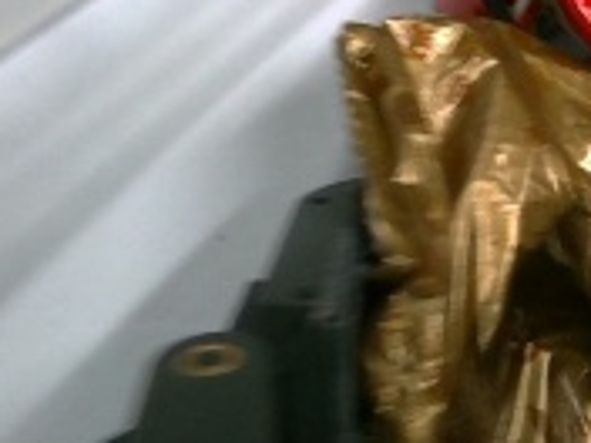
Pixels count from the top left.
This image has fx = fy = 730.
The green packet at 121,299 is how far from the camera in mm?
Not found.
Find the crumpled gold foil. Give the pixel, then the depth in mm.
471,145, 86 millimeters
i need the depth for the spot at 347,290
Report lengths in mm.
77
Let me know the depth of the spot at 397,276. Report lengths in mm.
82
